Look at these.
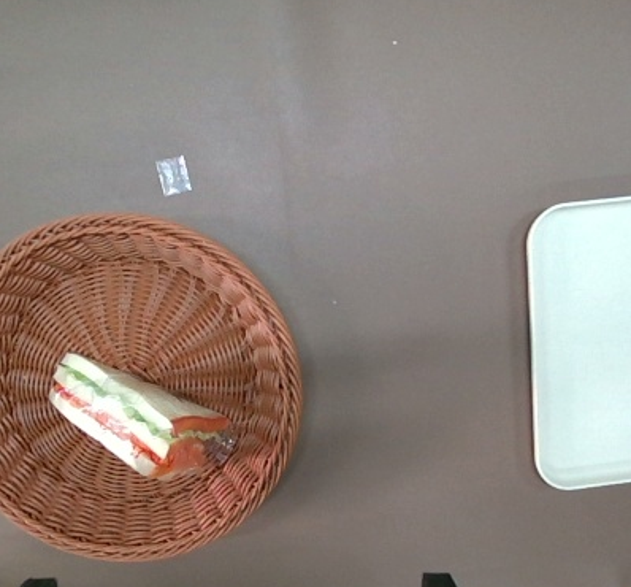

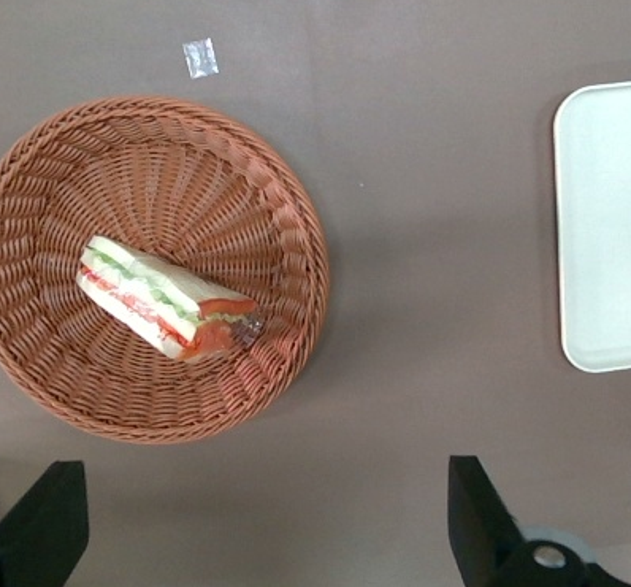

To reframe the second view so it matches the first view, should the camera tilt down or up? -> up
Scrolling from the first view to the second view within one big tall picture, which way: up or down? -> down
